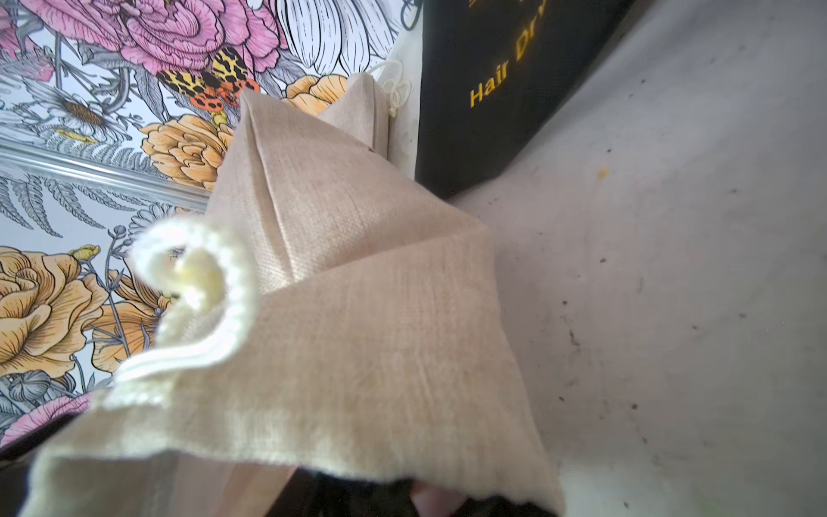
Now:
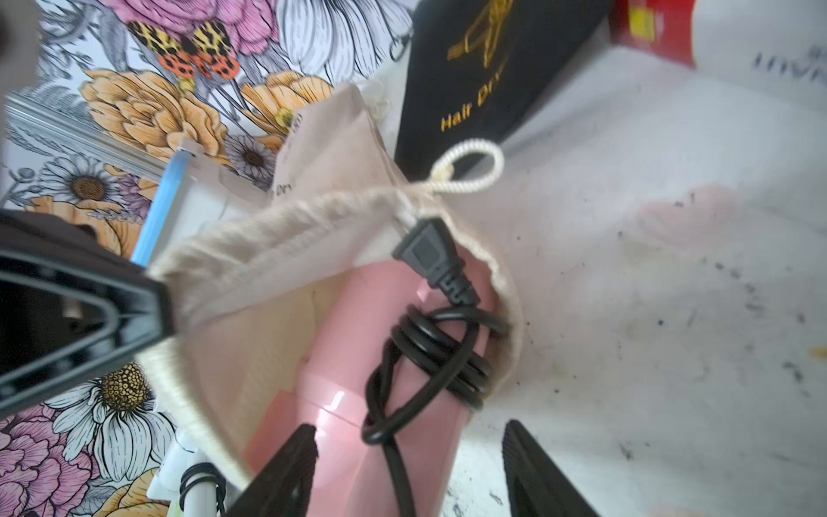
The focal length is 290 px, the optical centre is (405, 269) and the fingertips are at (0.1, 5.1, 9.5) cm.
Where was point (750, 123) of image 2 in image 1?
out of view
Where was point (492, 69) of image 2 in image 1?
[531, 3]
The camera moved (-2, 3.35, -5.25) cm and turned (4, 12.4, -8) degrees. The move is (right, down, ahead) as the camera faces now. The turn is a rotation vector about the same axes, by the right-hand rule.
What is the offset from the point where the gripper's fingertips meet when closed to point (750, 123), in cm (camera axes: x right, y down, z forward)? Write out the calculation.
Match in image 1: out of view, so can't triangulate
Depth ≈ 12.6 cm
Right of the camera ≈ 15.0 cm
Down from the camera ≈ -6.0 cm
Offset = (right, down, depth) − fingertips = (15.0, -6.0, 12.6) − (0.1, 5.1, 9.5) = (14.9, -11.1, 3.1) cm
Between the fingers? no
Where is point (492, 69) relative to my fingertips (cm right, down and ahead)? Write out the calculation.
Match in image 1: (531, 3)
Lens distortion: small
Without the rotation = (531, 3) rotated by (-4, -12.4, 8) degrees = (487, 69)
Shift in x = 487 − 492 = -5 px, too small to triangulate
Depth ≈ 23.8 cm
Right of the camera ≈ 7.1 cm
Down from the camera ≈ -15.4 cm
Offset = (right, down, depth) − fingertips = (7.1, -15.4, 23.8) − (0.1, 5.1, 9.5) = (7.0, -20.5, 14.3) cm
Between the fingers? no
